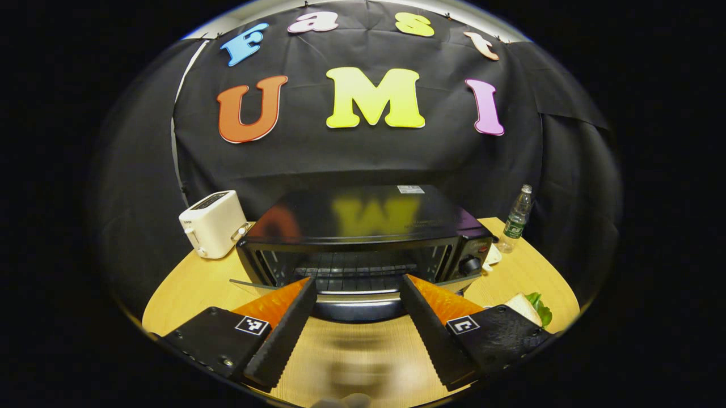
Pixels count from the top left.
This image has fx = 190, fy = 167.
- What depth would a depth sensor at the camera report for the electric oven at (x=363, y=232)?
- 7.3 inches
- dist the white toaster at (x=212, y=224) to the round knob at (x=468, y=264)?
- 20.1 inches
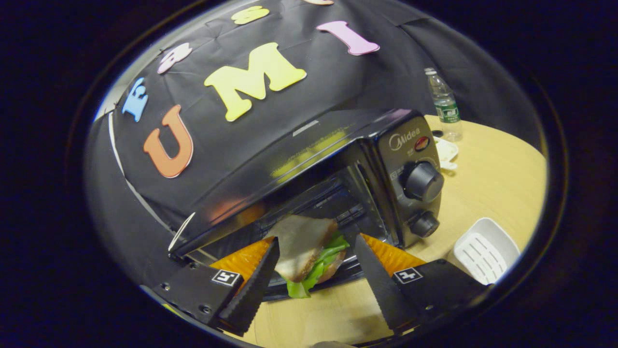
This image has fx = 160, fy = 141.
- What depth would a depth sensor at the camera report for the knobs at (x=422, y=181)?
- 4.0 inches
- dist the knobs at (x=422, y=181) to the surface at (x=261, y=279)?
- 5.7 inches
